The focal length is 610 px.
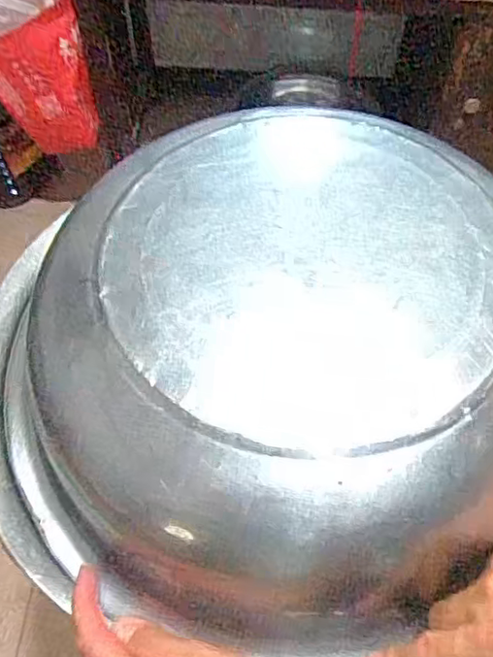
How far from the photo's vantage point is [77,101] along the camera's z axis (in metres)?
1.452

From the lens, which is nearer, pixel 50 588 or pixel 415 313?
pixel 415 313

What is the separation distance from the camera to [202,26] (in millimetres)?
1439

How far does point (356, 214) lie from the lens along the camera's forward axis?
1.302ft

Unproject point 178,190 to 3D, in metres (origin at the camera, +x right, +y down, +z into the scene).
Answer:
(-0.045, -0.092, 0.410)

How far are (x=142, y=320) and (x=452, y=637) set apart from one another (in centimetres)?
24.0

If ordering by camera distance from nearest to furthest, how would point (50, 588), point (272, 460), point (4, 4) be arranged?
1. point (272, 460)
2. point (50, 588)
3. point (4, 4)

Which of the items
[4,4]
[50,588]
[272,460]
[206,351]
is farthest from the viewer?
[4,4]

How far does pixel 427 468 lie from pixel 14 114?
4.605 feet

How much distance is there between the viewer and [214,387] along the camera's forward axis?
33.6 centimetres

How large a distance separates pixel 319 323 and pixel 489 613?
176mm

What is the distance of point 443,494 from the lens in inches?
12.42

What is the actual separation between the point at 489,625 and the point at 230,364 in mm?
187

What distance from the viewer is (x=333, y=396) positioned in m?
0.331

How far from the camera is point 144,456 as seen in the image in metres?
0.333

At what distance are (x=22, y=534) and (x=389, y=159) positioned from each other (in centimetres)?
35.8

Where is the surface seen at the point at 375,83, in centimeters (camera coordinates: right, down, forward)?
(33.9, -64.4, 159.0)

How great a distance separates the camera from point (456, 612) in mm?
314

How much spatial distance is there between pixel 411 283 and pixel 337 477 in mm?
131

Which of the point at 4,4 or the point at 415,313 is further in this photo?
the point at 4,4

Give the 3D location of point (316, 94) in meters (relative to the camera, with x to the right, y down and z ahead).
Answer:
(0.209, -0.692, 1.796)

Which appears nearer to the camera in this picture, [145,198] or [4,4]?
[145,198]

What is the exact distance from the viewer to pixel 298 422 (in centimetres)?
32.4
